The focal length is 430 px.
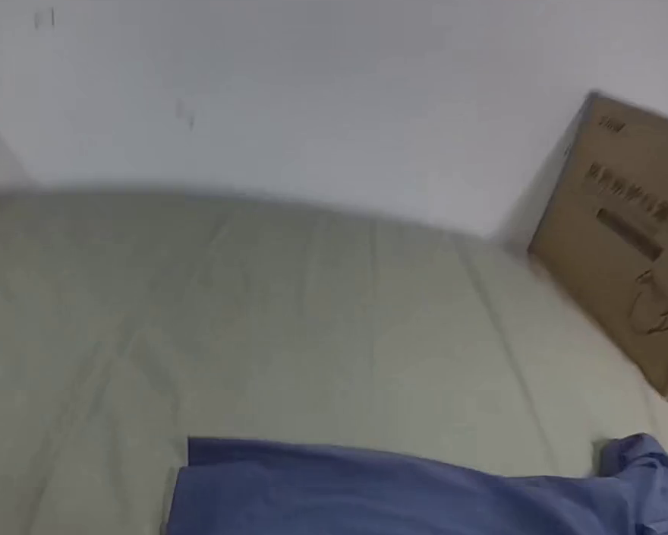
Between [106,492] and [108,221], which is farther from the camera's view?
[108,221]

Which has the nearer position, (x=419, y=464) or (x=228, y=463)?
(x=228, y=463)

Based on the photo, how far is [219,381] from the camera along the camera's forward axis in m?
0.408

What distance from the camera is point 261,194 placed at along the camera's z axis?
3.209 ft

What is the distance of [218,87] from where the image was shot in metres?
0.855

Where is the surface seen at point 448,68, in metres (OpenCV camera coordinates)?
(0.248, -0.463, 0.913)

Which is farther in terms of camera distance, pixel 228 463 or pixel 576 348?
pixel 576 348

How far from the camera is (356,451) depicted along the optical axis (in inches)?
14.07

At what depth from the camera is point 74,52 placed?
747mm

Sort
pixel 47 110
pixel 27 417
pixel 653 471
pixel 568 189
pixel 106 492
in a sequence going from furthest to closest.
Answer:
pixel 568 189
pixel 47 110
pixel 653 471
pixel 27 417
pixel 106 492

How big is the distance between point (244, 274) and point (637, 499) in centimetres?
59.0

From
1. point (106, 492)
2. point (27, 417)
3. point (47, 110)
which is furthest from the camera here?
point (47, 110)

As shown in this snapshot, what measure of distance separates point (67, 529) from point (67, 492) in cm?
3.3

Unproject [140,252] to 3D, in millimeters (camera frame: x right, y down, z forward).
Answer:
(-290, -35, 621)

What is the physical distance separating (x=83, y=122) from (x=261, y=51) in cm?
39.5

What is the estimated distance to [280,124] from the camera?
36.11 inches

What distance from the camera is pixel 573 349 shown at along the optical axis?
2.222 feet

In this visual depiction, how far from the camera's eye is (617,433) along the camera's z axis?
0.491 m

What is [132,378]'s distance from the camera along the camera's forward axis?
38.4 cm

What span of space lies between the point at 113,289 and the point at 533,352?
24.19 inches

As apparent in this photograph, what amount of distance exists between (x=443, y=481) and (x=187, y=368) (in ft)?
0.905

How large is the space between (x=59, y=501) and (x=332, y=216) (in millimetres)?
768

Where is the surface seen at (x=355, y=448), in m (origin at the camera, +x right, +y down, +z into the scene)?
(0.020, 0.161, 0.362)
